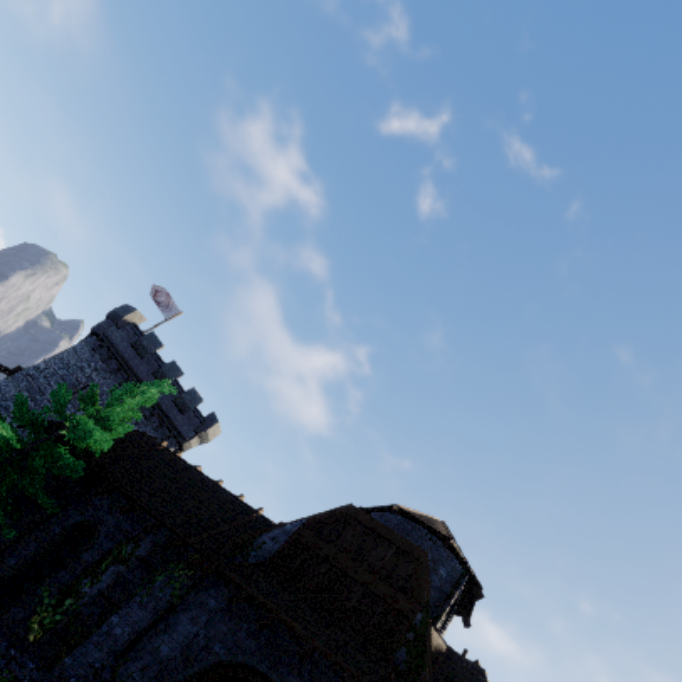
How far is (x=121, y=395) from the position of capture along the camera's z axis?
70.7 ft

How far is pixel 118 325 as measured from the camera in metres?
41.5

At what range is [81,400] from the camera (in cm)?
2114

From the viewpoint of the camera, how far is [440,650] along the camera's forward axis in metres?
17.7

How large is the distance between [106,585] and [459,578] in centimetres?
1222

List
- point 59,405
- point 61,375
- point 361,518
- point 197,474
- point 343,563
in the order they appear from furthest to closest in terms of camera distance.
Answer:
point 61,375, point 197,474, point 59,405, point 361,518, point 343,563

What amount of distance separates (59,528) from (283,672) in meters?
11.0

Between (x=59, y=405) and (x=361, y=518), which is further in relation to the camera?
(x=59, y=405)

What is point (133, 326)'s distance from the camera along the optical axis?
139 feet

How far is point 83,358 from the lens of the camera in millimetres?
40241

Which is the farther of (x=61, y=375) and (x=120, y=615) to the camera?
(x=61, y=375)

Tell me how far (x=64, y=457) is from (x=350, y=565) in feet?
35.3

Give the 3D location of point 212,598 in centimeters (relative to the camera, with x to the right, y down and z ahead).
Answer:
(-343, 713, 1511)

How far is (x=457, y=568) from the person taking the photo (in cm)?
1991

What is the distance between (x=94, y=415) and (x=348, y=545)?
1059 cm

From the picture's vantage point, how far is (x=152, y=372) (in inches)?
1654

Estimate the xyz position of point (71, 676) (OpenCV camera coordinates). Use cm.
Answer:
(-762, 970, 1631)

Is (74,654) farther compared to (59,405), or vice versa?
(59,405)

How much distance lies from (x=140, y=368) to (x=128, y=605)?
2574 cm

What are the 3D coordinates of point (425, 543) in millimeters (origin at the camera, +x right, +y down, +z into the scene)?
(3300, 7764, 19940)

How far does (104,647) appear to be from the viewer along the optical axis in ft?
55.5

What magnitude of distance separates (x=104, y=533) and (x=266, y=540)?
7.20 meters

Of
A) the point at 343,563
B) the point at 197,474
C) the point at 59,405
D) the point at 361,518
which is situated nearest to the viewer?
the point at 343,563
